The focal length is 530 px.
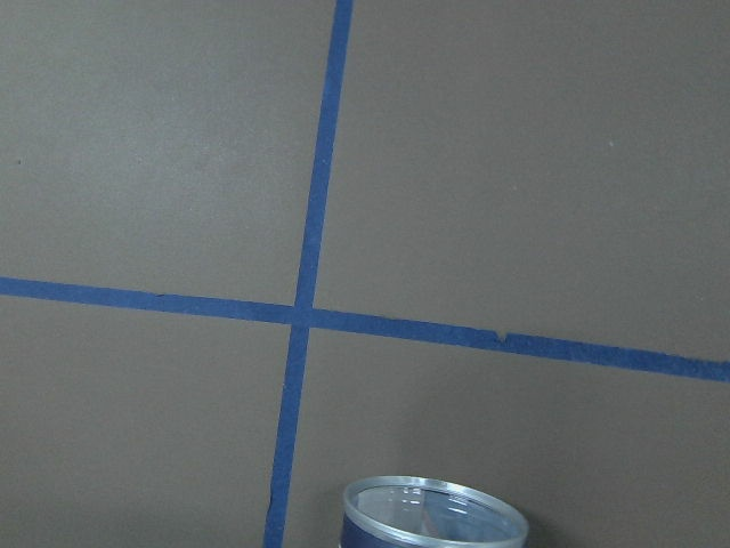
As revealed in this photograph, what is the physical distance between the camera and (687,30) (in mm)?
269

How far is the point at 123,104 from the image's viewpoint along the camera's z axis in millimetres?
310

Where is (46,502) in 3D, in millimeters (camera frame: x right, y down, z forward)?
(-175, 125, 289)

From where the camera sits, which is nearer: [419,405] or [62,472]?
[419,405]

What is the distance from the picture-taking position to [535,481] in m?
0.255

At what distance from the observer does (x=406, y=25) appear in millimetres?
290

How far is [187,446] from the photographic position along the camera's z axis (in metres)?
0.282

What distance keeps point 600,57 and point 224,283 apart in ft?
0.758

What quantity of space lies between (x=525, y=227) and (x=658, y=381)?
0.097 m

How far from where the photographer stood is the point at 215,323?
28.7 centimetres

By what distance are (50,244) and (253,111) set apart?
0.464 ft

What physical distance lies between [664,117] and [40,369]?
1.185ft

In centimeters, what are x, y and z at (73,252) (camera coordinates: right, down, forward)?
(-16.8, -1.3, 30.4)

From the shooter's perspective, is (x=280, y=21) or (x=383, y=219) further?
(x=280, y=21)

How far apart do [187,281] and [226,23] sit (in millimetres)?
151

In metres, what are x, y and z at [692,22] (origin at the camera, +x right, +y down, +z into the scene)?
(0.168, -0.130, 0.269)

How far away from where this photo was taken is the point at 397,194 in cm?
28.0

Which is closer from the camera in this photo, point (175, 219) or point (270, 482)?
point (270, 482)

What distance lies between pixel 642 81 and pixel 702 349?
13.7cm

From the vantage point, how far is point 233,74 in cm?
30.2

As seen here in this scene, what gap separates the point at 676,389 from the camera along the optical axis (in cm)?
25.1
